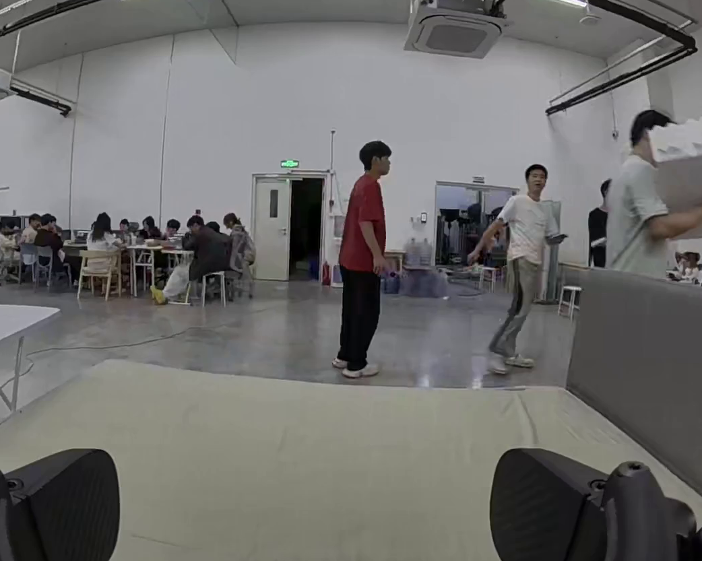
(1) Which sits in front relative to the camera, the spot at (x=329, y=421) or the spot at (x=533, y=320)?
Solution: The spot at (x=329, y=421).
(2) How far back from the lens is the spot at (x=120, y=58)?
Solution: 6.46 m.
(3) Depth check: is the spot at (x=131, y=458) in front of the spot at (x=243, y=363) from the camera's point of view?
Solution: Yes.
